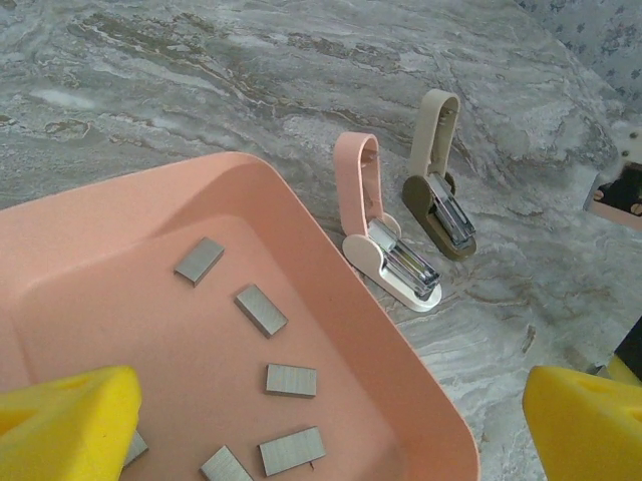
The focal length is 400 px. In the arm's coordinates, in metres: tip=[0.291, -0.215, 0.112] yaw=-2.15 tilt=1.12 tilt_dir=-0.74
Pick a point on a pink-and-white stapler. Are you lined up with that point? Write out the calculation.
Pink-and-white stapler: at (386, 256)
Spot straight below the gripper: (261, 451)
Offset right in the image ≈ 0.059 m
Offset up in the image ≈ 0.100 m
Image right, in the arm's axes = (cos(yaw), sin(yaw)) = (cos(-2.15), sin(-2.15)) = (-0.547, -0.837)
Image up, in the arm's axes = (-sin(yaw), cos(yaw)) = (0.837, -0.547)
Move = offset right * image right + offset up * image up = 0.059 * (-0.547, -0.837) + 0.100 * (0.837, -0.547) = (0.051, -0.104) m
Target = tip + move = (0.291, -0.215) + (0.051, -0.104) = (0.342, -0.319) m
Distance to move = sqrt(0.051^2 + (-0.104)^2) = 0.116 m
Lined up (within 0.02 m)? 0.116 >= 0.02, so no
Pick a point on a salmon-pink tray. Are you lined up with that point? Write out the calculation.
Salmon-pink tray: at (401, 371)
Spot straight below the gripper: (261, 451)
Offset right in the image ≈ 0.054 m
Offset up in the image ≈ 0.031 m
Image right, in the arm's axes = (cos(yaw), sin(yaw)) = (cos(-2.15), sin(-2.15)) = (-0.547, -0.837)
Image up, in the arm's axes = (-sin(yaw), cos(yaw)) = (0.837, -0.547)
Move = offset right * image right + offset up * image up = 0.054 * (-0.547, -0.837) + 0.031 * (0.837, -0.547) = (-0.004, -0.062) m
Target = tip + move = (0.291, -0.215) + (-0.004, -0.062) = (0.287, -0.277) m
Distance to move = sqrt((-0.004)^2 + (-0.062)^2) = 0.062 m
Lined up (within 0.02 m)? 0.062 >= 0.02, so no
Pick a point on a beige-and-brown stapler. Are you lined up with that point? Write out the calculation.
Beige-and-brown stapler: at (441, 205)
Spot straight below the gripper: (261, 451)
Offset right in the image ≈ 0.103 m
Offset up in the image ≈ 0.151 m
Image right, in the arm's axes = (cos(yaw), sin(yaw)) = (cos(-2.15), sin(-2.15)) = (-0.547, -0.837)
Image up, in the arm's axes = (-sin(yaw), cos(yaw)) = (0.837, -0.547)
Move = offset right * image right + offset up * image up = 0.103 * (-0.547, -0.837) + 0.151 * (0.837, -0.547) = (0.070, -0.169) m
Target = tip + move = (0.291, -0.215) + (0.070, -0.169) = (0.361, -0.384) m
Distance to move = sqrt(0.070^2 + (-0.169)^2) = 0.183 m
Lined up (within 0.02 m)? 0.183 >= 0.02, so no
